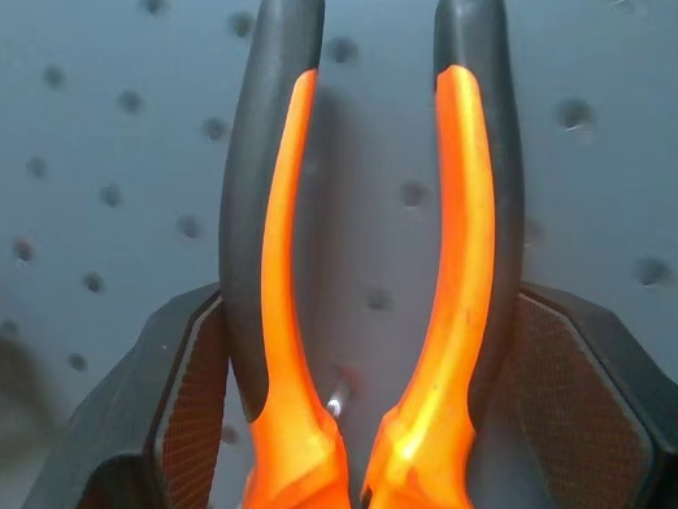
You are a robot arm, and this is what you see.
Which one is closer to the lens, point 291,73 or the small metal hook near 340,400, in this image?
Answer:
point 291,73
Please determine how far apart point 403,400 and point 669,113 are. I need it in centimeters.
Answer:
roughly 7 cm
Check whether the distance from the camera to point 403,400 is below 7 cm. Yes or no?
Answer:
no
What depth does the camera see point 438,182 at? I need it in centimeters.
Answer:
roughly 10 cm
Need depth of point 669,113 from the camera. I need it in centimeters.
Answer:
roughly 9 cm
Distance of point 591,14 from the lens? I need it in centimeters.
Answer:
roughly 10 cm
